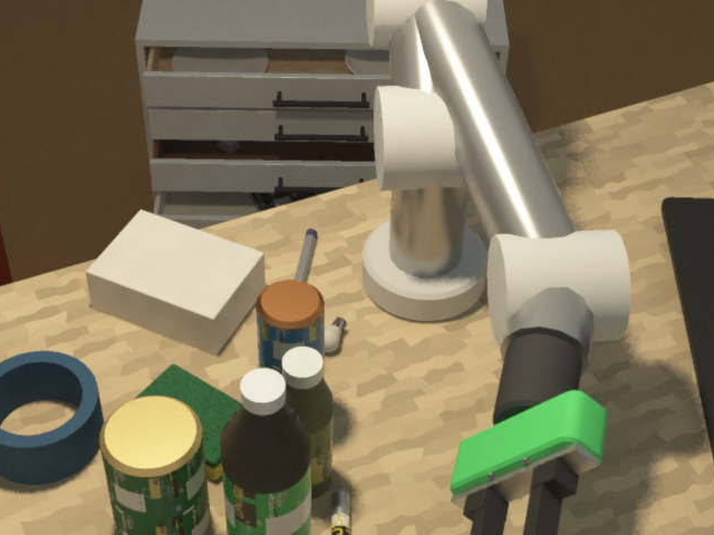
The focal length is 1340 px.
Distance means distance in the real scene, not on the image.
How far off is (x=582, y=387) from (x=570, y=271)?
7.13 inches

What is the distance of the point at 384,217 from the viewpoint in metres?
1.30

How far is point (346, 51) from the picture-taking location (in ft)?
7.84

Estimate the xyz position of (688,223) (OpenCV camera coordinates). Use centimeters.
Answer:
(31.9, -4.2, 128.3)

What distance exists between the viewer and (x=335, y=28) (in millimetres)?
2358

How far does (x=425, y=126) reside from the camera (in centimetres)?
107.6

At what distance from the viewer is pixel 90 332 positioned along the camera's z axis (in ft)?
3.88

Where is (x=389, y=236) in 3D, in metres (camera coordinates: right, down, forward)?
(0.030, -0.028, 1.201)

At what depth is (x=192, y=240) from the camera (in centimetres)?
120.1

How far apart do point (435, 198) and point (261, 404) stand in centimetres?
31.4

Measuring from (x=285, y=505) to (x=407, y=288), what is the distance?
301mm

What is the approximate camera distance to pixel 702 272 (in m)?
1.24

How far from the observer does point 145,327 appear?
1.19 m

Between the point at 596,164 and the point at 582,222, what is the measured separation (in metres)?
0.09

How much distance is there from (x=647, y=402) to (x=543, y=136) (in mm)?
361

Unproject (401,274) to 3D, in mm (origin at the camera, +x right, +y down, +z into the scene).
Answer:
(39, 6, 1192)

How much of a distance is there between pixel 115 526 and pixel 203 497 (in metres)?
0.08

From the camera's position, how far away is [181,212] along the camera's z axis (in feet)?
8.21
